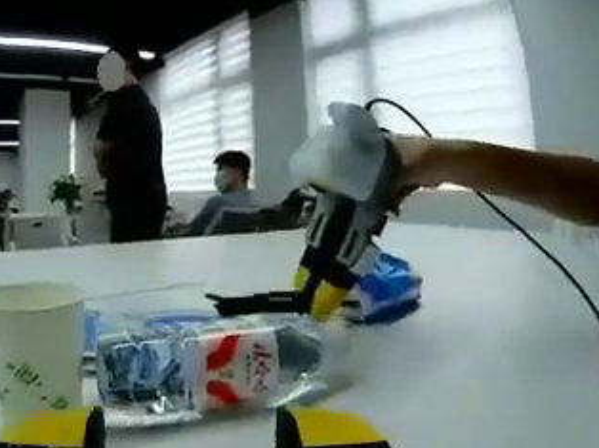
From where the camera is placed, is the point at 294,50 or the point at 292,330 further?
the point at 294,50

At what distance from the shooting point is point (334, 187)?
13.66 inches

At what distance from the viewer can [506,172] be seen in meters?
0.356

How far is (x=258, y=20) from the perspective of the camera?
11.354 feet

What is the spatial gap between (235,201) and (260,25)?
1.903m

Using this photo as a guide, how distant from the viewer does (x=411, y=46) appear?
2487mm

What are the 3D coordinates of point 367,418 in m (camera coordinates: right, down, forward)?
(0.050, 0.125, 0.241)

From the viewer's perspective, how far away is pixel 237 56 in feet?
12.116

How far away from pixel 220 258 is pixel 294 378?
632mm

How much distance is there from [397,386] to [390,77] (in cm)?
266.1

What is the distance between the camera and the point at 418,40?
2.446 metres

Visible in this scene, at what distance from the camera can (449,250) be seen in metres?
0.975

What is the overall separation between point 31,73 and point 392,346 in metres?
5.636

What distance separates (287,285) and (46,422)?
21.36 inches

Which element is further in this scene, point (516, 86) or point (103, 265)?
point (516, 86)

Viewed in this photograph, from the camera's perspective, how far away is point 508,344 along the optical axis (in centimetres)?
35.5

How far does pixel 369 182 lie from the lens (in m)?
0.343

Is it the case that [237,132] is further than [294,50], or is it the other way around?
[237,132]

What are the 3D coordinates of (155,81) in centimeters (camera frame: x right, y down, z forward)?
(-183.5, -191.0, 485.3)

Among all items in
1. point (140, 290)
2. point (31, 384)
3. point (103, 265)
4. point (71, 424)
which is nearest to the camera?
point (71, 424)

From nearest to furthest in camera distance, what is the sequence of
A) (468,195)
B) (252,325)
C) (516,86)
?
(252,325) → (516,86) → (468,195)

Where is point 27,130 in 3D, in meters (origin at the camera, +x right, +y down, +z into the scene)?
(-3.523, -1.271, 4.348)

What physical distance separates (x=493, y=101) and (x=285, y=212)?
153.8cm
